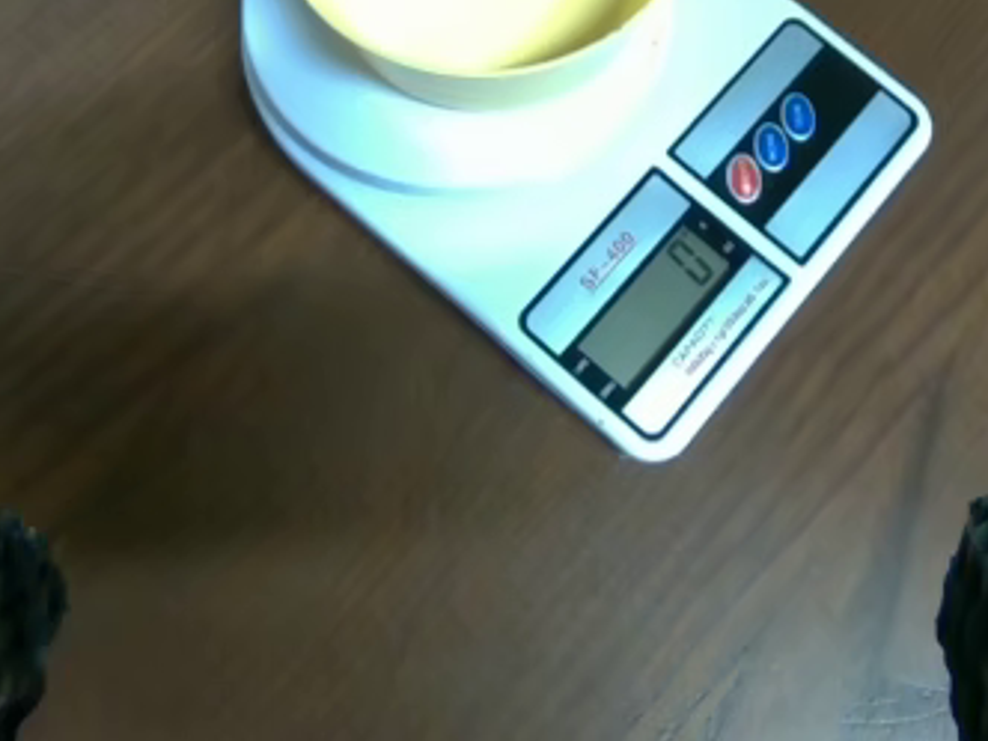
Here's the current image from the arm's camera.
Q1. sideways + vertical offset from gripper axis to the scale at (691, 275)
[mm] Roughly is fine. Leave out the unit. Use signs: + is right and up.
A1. 57, -71

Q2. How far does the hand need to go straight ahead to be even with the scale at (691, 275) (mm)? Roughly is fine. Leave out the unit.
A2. 190

